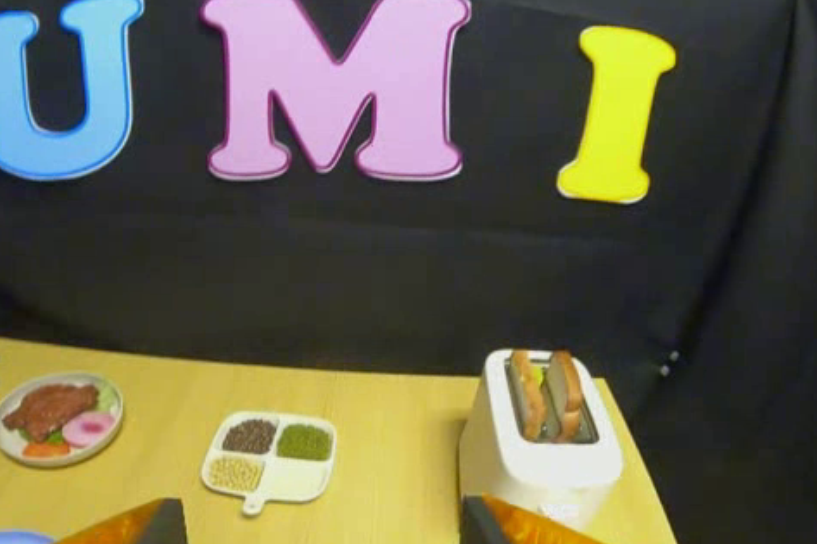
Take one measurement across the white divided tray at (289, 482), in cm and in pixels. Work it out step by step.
Actual size ≈ 16.6 cm
Opposite edges: (202, 463), (334, 463)
Apparent size = 334 − 202 = 132 px
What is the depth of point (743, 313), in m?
0.76
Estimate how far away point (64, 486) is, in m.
0.63
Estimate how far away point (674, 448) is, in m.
0.90
